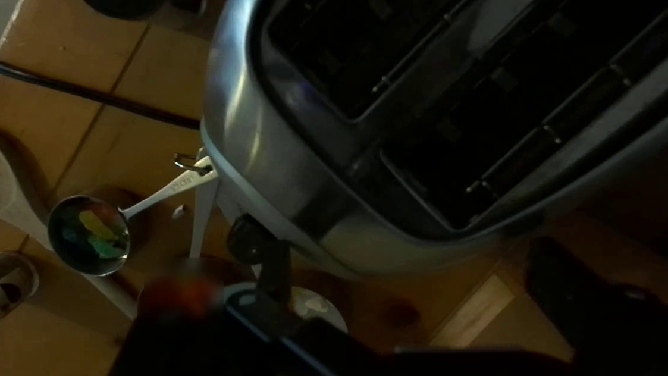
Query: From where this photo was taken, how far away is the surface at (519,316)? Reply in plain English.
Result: The distance from the camera to the surface at (519,316) comes out to 30.0 cm.
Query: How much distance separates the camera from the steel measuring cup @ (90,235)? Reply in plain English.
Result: From the lens, the steel measuring cup @ (90,235) is about 32.2 cm away.
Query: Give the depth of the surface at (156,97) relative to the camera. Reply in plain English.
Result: The distance between the lens and the surface at (156,97) is 31.2 cm.
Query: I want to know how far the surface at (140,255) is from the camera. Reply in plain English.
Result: Along the camera's viewing axis, the surface at (140,255) is 34.2 cm out.
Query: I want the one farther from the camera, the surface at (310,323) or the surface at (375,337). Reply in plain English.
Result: Depth comparison of the surface at (310,323) and the surface at (375,337): the farther is the surface at (375,337).
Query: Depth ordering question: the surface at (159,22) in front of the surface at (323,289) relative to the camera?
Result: Yes.
